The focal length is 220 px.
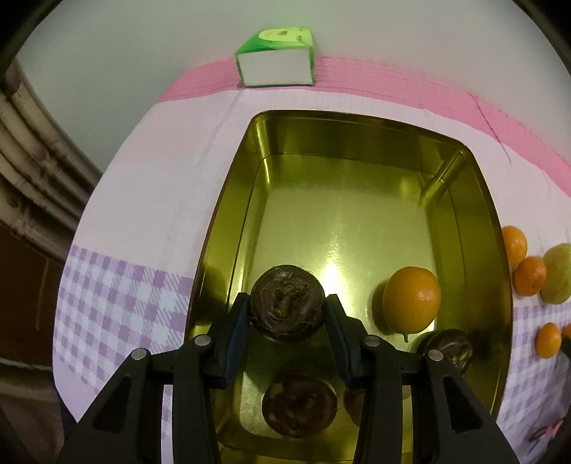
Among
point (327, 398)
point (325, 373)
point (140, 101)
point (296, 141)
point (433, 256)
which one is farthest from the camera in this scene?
point (140, 101)

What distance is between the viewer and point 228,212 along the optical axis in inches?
4.71

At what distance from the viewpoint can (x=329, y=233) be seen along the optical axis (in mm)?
147

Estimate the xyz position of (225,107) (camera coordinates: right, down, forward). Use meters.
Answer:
(-0.073, -0.162, 0.222)

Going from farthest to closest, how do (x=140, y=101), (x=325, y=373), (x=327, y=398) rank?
(x=140, y=101) → (x=325, y=373) → (x=327, y=398)

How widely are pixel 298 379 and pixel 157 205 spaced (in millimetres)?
175

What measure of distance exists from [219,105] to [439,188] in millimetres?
258

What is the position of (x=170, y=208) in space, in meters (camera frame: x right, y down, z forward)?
(-0.097, -0.028, 0.166)

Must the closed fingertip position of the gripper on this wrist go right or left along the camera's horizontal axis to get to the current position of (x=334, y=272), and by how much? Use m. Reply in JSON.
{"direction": "right", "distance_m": 0.032}

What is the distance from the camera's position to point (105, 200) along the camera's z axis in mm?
183

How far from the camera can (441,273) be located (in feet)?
0.424

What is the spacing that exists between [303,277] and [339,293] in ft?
0.119

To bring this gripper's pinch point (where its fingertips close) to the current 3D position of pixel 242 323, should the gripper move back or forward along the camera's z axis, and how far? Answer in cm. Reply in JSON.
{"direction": "back", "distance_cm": 3.6}

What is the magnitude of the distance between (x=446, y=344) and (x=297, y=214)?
133 mm

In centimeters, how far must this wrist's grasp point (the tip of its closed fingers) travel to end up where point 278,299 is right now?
2.7

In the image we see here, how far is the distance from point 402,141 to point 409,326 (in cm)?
13.0

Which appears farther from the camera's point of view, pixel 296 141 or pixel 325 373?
pixel 296 141

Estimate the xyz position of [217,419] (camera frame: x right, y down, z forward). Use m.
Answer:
(-0.043, 0.113, 0.101)

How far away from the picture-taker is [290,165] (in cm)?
17.0

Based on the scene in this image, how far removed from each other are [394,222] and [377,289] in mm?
52

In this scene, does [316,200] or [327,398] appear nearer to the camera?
[327,398]

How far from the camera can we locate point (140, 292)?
0.457 ft

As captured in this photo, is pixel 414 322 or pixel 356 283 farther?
pixel 356 283

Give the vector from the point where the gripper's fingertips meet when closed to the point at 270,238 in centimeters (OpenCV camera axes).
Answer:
(-1.0, -3.7, 1.8)

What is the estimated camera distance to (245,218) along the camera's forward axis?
0.150 m

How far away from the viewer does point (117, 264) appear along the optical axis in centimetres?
15.0

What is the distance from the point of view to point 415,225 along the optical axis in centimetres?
14.5
